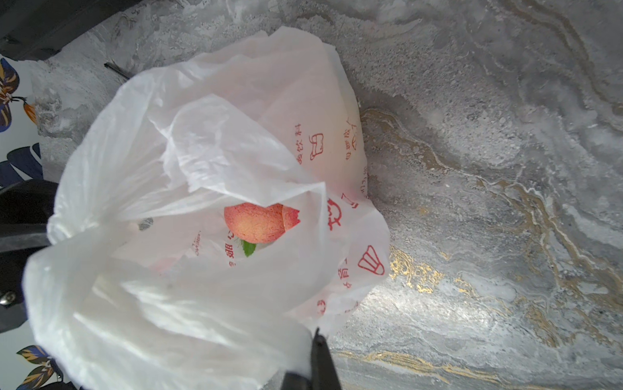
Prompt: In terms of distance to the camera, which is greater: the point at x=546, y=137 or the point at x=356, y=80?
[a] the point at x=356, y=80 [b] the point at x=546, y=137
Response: a

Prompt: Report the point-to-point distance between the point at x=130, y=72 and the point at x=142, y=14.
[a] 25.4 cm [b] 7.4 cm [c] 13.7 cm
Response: b

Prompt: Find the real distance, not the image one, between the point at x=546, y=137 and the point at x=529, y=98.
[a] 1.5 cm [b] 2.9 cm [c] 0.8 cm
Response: b

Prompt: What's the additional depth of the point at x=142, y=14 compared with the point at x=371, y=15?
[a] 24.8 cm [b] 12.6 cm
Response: b

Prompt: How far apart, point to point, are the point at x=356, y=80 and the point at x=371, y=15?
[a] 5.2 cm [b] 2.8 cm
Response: a

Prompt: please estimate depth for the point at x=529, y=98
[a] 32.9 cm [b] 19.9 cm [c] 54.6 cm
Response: b

